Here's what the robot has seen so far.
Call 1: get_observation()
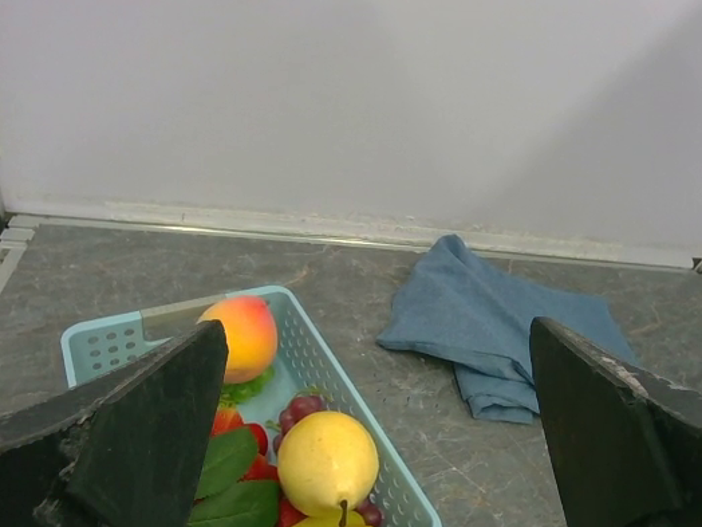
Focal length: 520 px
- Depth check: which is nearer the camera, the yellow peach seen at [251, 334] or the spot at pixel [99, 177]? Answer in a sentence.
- Of the yellow peach seen at [251, 334] and the spot at pixel [99, 177], the camera is closer to the yellow peach seen at [251, 334].
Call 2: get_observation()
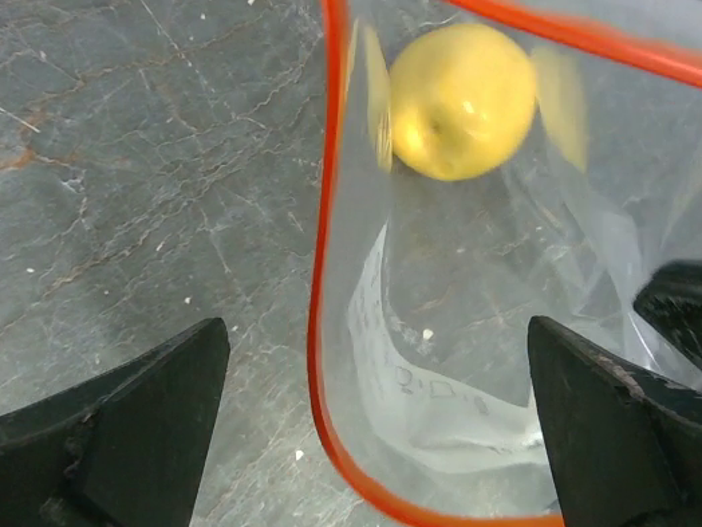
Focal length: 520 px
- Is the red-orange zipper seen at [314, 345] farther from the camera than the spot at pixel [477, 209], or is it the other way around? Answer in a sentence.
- From the camera's viewpoint, the farther of the red-orange zipper seen at [314, 345] and the spot at pixel [477, 209] is the spot at pixel [477, 209].
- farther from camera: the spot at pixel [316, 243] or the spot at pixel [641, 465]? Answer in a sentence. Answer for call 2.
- Between the spot at pixel [316, 243] and the spot at pixel [641, 465], the greater distance from the camera belongs to the spot at pixel [316, 243].
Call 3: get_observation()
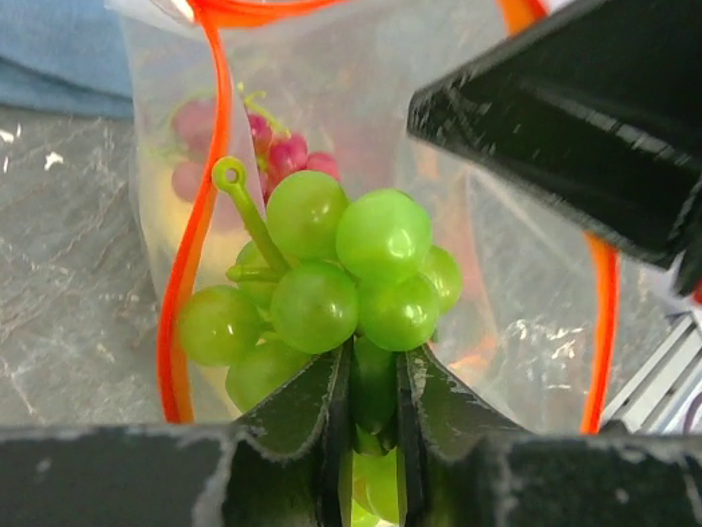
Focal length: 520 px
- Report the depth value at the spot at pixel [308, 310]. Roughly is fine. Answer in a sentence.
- The distance between the lens and the spot at pixel [308, 310] is 11 centimeters.
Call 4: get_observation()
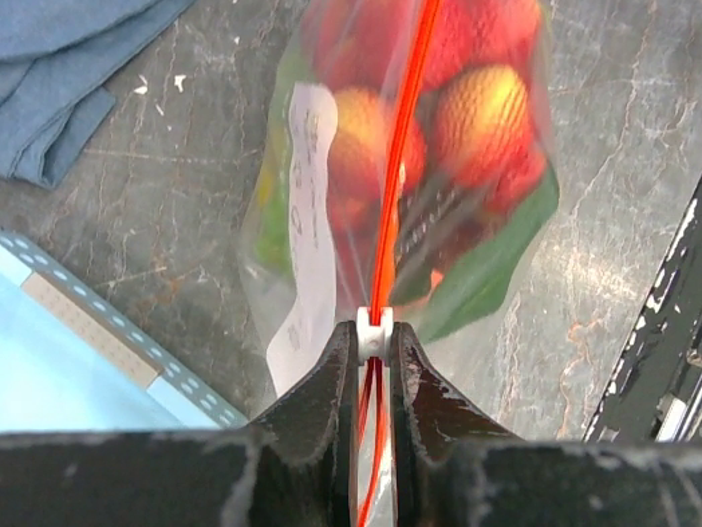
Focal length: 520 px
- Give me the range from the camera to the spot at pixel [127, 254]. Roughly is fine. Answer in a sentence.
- The camera sees the spot at pixel [127, 254] at a depth of 34 centimeters.
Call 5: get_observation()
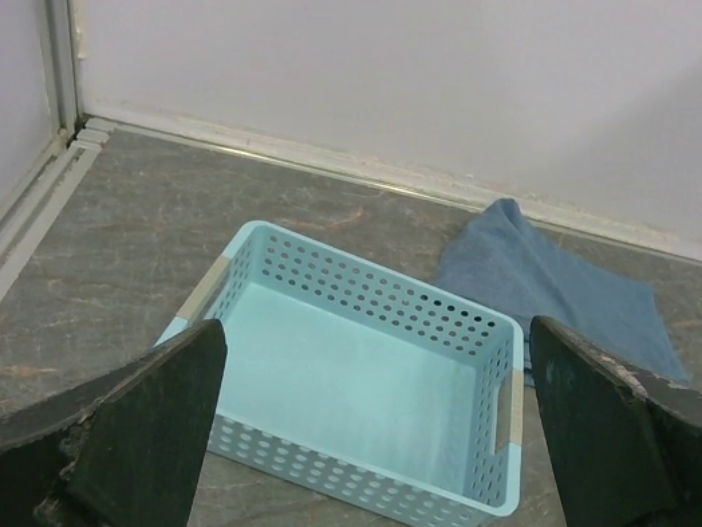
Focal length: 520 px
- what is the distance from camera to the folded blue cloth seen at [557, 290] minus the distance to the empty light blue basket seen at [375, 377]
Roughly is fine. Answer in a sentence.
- The range offset of the folded blue cloth seen at [557, 290] beyond the empty light blue basket seen at [375, 377] is 13 centimeters.
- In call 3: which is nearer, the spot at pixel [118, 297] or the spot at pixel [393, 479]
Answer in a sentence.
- Of the spot at pixel [118, 297] and the spot at pixel [393, 479], nearest the camera position is the spot at pixel [393, 479].
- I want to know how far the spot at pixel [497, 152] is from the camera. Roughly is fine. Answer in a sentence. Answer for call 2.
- The camera is separated from the spot at pixel [497, 152] by 25 centimeters.
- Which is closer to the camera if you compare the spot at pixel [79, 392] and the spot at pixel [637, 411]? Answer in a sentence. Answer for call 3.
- Looking at the spot at pixel [79, 392] and the spot at pixel [637, 411], what sits nearer the lens is the spot at pixel [79, 392].
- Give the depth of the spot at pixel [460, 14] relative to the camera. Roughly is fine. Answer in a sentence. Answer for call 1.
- The depth of the spot at pixel [460, 14] is 65 centimeters.
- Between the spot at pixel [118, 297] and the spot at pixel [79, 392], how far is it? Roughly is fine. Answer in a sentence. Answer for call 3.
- The estimated distance from the spot at pixel [118, 297] to the spot at pixel [79, 392] is 5 centimeters.
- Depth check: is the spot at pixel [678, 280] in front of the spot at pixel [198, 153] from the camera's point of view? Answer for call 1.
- No
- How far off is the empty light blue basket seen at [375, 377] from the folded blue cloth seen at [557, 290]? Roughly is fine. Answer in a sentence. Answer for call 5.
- Taking depth into account, the folded blue cloth seen at [557, 290] and the empty light blue basket seen at [375, 377] are 28 centimeters apart.
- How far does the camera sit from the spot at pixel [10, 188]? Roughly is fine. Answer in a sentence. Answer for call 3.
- From the lens, the spot at pixel [10, 188] is about 29 centimeters away.
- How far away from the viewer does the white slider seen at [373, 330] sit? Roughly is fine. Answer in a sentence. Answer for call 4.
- The white slider seen at [373, 330] lies at roughly 13 centimeters from the camera.
